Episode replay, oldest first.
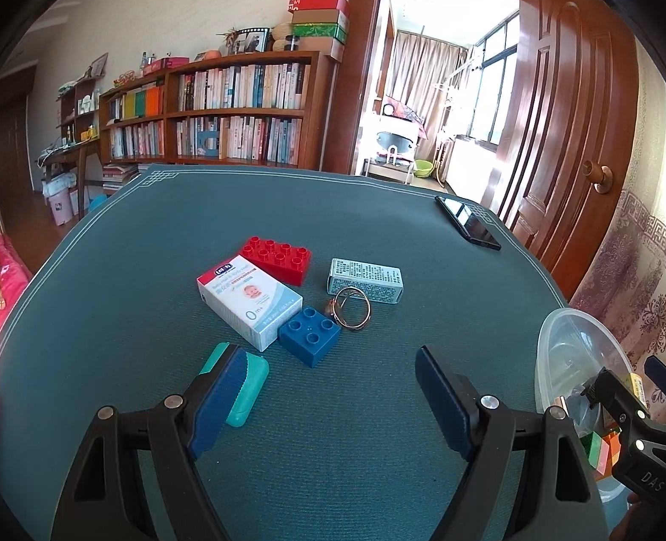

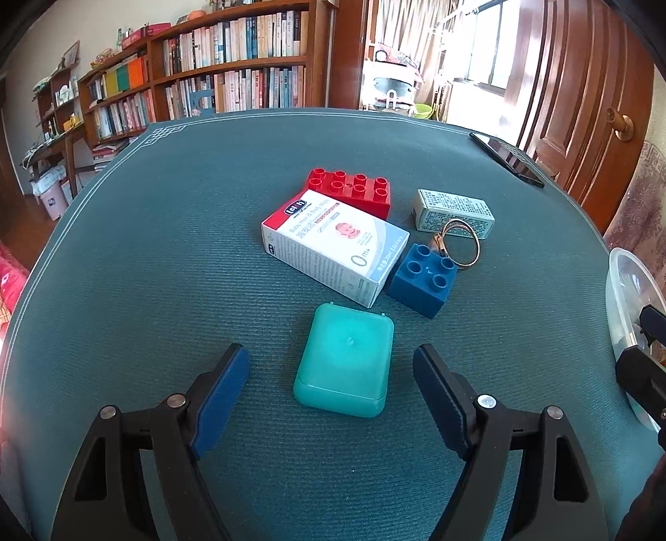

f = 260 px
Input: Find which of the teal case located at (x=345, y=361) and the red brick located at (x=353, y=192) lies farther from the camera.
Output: The red brick.
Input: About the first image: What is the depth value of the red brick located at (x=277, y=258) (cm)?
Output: 22.8 cm.
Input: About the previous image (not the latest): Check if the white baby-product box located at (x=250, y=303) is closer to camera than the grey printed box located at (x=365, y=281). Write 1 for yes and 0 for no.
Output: 1
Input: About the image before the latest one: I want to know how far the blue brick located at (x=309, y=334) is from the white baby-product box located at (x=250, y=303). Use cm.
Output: 4.8 cm.
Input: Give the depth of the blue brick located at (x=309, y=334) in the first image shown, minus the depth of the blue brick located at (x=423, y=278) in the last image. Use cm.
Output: 3.3 cm.
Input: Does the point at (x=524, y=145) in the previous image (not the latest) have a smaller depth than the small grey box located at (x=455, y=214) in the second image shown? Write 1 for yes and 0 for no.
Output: 0
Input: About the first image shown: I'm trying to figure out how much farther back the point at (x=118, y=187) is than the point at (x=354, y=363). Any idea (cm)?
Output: 106.8 cm.
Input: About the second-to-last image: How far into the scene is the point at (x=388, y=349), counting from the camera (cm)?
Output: 19.4 cm.
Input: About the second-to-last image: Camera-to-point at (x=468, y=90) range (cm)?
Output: 301.9 cm.
